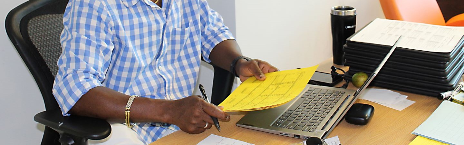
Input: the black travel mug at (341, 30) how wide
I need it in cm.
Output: 7 cm.
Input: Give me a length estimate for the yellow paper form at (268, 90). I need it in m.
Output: 0.26 m.
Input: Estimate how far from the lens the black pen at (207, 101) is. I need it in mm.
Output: 1601 mm.
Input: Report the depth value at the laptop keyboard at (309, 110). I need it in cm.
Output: 158 cm.
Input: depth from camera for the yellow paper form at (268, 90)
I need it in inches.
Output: 64 in.
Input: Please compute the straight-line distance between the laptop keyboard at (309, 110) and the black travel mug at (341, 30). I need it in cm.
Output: 51 cm.
